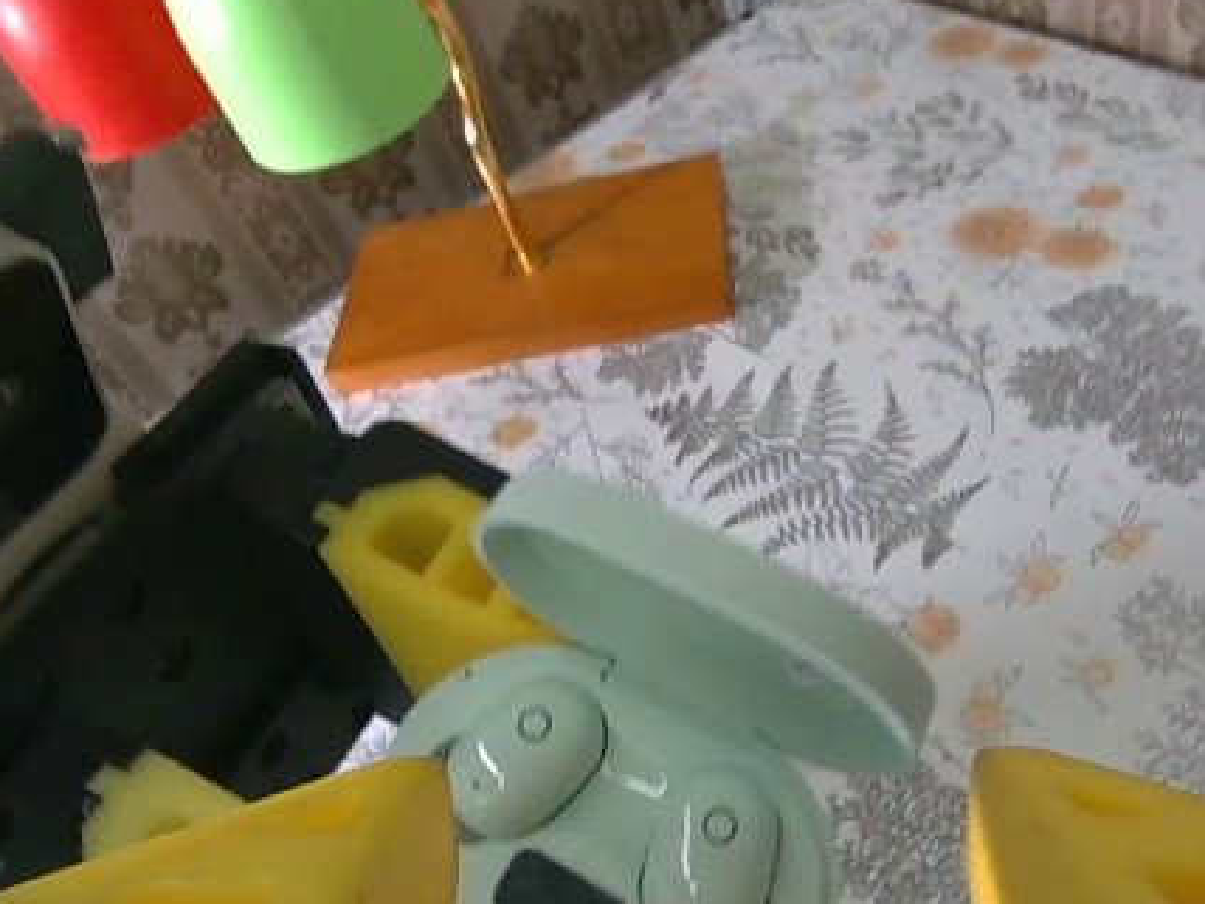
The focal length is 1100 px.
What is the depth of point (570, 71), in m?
0.770
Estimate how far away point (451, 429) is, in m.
0.536
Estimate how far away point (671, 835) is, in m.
0.128
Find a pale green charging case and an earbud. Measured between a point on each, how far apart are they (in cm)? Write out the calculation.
Pale green charging case: pixel (719, 657), depth: about 13.8 cm
Earbud: pixel (530, 756), depth: about 13.4 cm
Difference in the image plane: about 2.6 cm
Depth difference = 13.8 - 13.4 = 0.4 cm
Total distance = sqrt(difference in the image plane^2 + depth difference^2) = sqrt(2.6^2 + 0.4^2) = 2.6 cm
